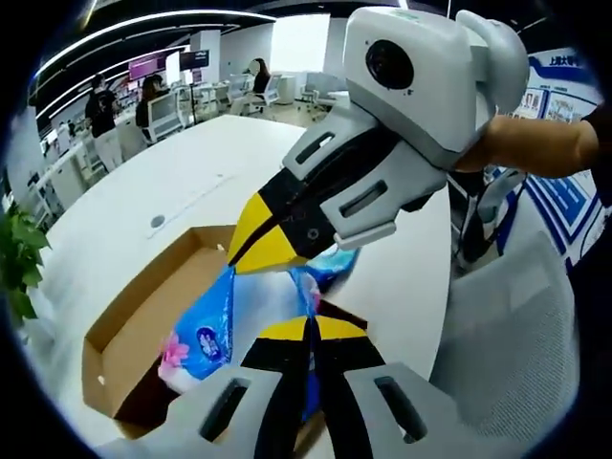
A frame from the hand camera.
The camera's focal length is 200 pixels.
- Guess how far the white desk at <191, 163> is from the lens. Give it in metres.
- about 0.544 m
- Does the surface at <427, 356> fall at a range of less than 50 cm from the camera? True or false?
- true
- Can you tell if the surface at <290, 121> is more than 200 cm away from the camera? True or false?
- true
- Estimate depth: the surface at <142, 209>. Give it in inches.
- about 14.9 in
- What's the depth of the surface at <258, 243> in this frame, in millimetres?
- about 106 mm
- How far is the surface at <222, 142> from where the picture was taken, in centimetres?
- about 65.4 cm
